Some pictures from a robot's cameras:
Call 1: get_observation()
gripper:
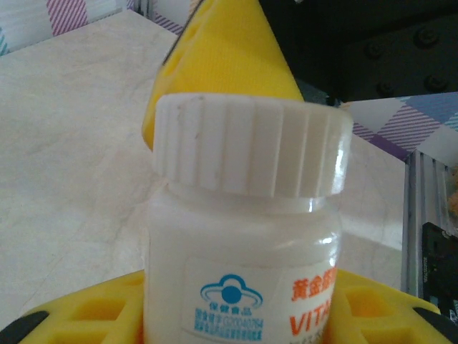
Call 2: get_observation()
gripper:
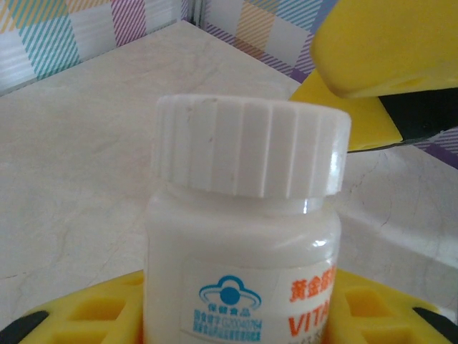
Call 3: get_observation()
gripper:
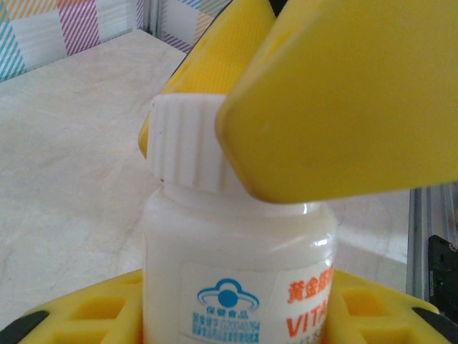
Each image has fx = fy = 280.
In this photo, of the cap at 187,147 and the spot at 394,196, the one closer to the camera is the cap at 187,147.
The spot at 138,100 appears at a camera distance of 20.2 inches.
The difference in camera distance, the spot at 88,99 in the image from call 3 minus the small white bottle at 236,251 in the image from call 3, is 17.0 inches.
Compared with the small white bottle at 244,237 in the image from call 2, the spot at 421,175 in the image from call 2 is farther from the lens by 18.0 inches.
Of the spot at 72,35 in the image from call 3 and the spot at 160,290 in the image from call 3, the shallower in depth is the spot at 160,290 in the image from call 3.
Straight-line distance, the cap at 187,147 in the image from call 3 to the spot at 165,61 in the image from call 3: 24.8 inches.
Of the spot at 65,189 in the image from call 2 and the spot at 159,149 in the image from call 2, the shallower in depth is the spot at 159,149 in the image from call 2.
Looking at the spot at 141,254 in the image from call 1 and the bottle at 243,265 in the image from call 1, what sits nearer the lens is the bottle at 243,265 in the image from call 1.
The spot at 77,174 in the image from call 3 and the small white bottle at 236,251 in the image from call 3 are 15.4 inches apart.
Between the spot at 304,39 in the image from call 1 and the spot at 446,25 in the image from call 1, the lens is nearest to the spot at 446,25 in the image from call 1.
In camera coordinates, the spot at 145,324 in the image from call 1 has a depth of 2.4 inches.
